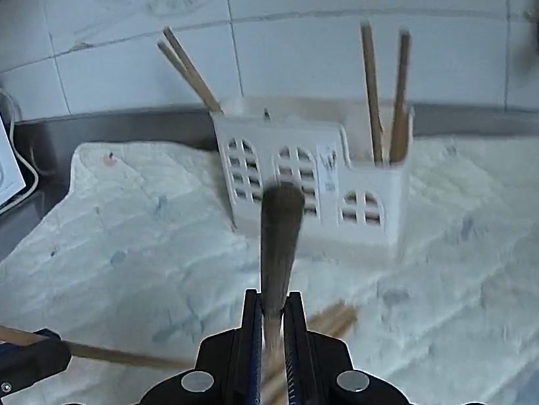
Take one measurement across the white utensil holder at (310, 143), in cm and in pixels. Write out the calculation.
Actual size ~ 15.6 cm
Edges: (305, 252), (313, 98)
Apparent size = sqrt((313 - 305)**2 + (252 - 98)**2) = 154 px
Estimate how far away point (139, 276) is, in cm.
41.1
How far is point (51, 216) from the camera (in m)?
0.557
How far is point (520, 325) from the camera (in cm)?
28.2
